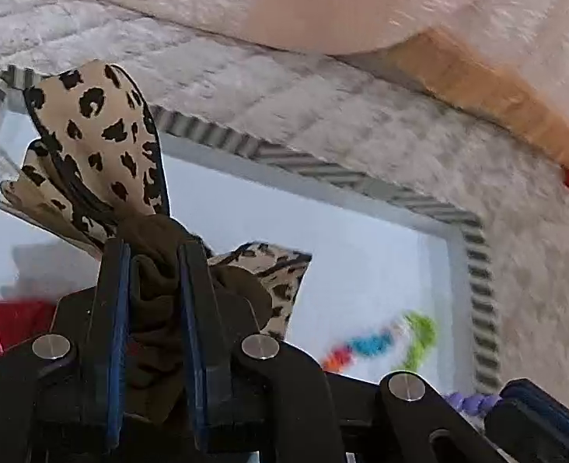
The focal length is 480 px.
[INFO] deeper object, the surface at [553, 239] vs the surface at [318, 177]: The surface at [553, 239]
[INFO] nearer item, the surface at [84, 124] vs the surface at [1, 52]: The surface at [84, 124]
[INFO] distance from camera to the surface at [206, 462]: 19.0 cm
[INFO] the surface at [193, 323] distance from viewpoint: 9.2 cm
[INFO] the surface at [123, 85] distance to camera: 14.3 cm
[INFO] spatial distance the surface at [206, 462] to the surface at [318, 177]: 17.4 cm
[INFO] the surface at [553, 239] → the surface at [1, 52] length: 52.7 cm
